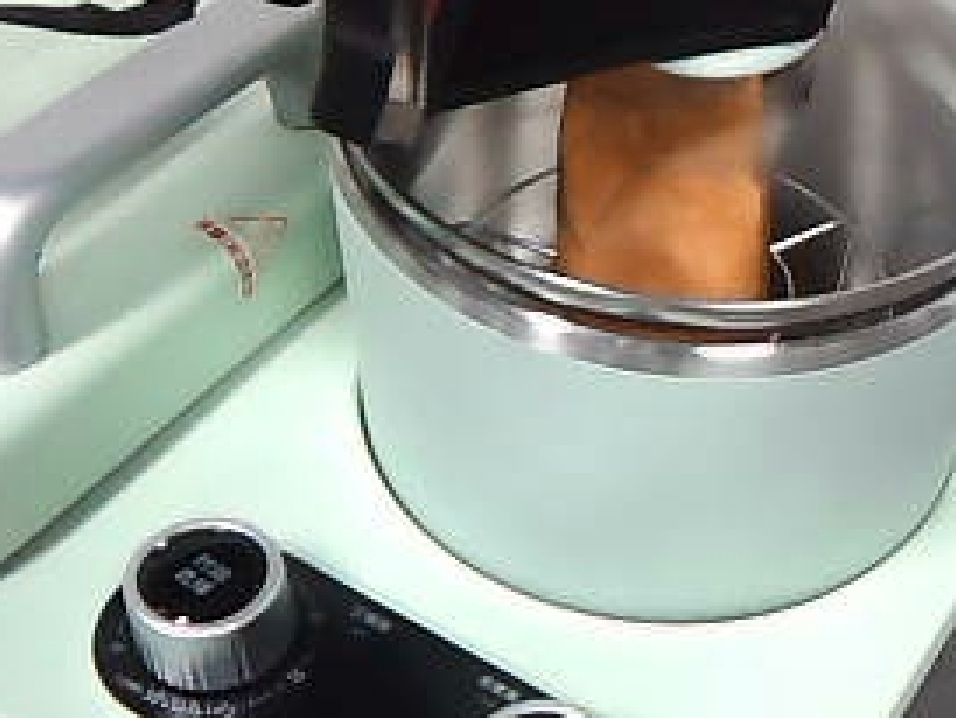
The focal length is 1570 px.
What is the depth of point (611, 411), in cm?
30.6
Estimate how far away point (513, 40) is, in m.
0.298
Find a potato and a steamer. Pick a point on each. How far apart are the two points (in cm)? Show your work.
Potato: at (670, 187), depth ≈ 33.6 cm
Steamer: at (691, 446), depth ≈ 31.1 cm
Difference in the image plane ≈ 5.6 cm
Depth difference = 33.6 − 31.1 = 2.5 cm
Distance = √(difference in the image plane² + depth difference²) = √(5.6² + 2.5²) = 6.1 cm
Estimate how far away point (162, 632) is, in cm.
32.3
